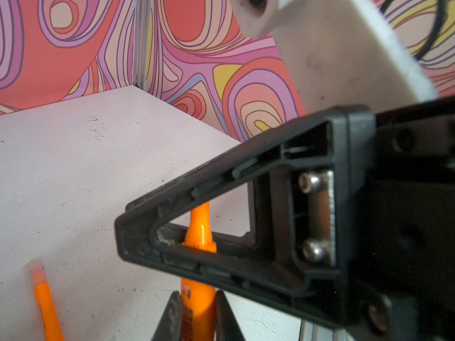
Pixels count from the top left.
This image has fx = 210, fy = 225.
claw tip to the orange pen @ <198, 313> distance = 1 centimeter
